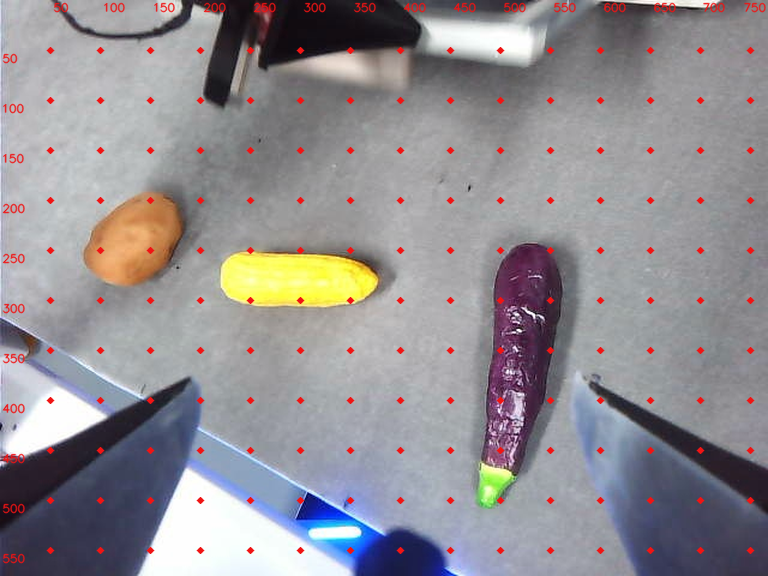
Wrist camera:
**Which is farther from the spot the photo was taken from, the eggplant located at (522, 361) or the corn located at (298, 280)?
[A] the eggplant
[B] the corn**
[B]

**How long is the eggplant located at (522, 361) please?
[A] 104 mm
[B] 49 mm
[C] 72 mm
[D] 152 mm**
[D]

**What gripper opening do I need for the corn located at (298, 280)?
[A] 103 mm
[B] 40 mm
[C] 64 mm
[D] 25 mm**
[B]

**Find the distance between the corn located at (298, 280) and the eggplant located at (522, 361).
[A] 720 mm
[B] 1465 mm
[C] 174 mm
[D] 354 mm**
[C]

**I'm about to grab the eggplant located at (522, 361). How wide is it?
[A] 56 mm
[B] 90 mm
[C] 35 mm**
[C]

